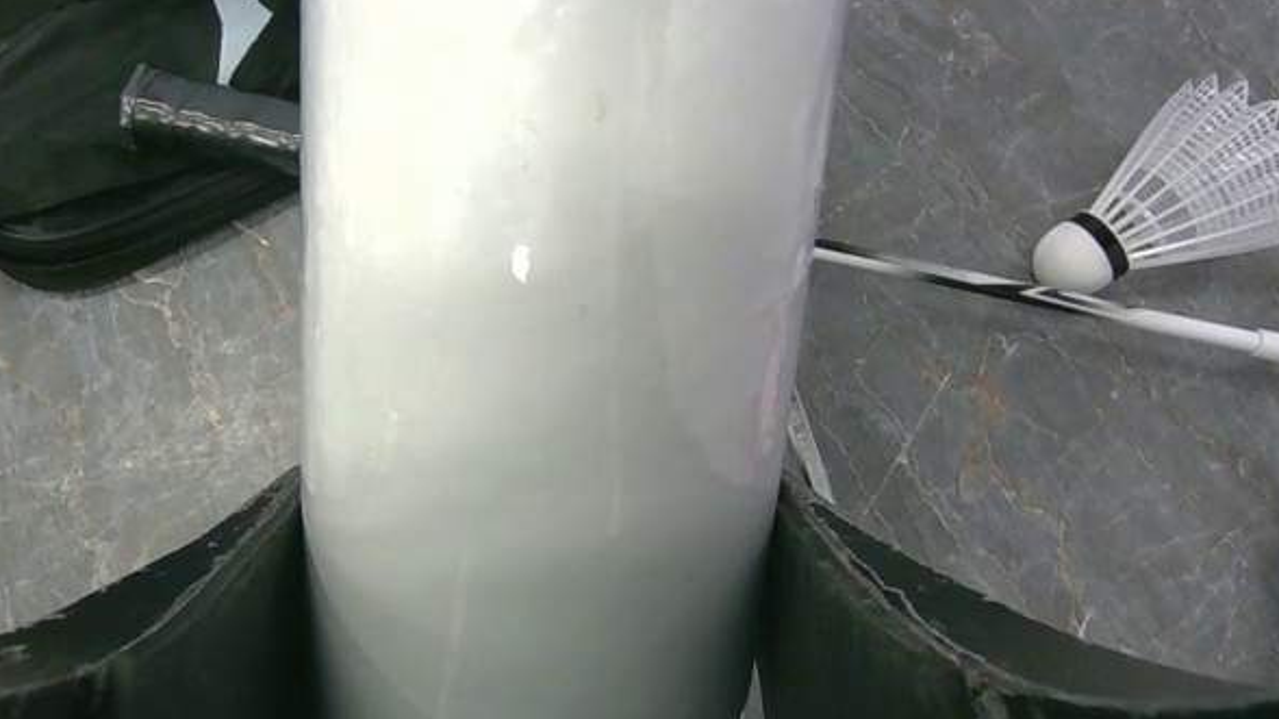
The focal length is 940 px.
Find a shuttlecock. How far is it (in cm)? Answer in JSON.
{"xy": [1208, 194], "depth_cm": 30.0}
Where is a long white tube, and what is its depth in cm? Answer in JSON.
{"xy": [576, 5], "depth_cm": 8.6}
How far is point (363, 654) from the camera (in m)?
0.108
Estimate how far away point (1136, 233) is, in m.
0.312
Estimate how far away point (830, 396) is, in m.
0.327
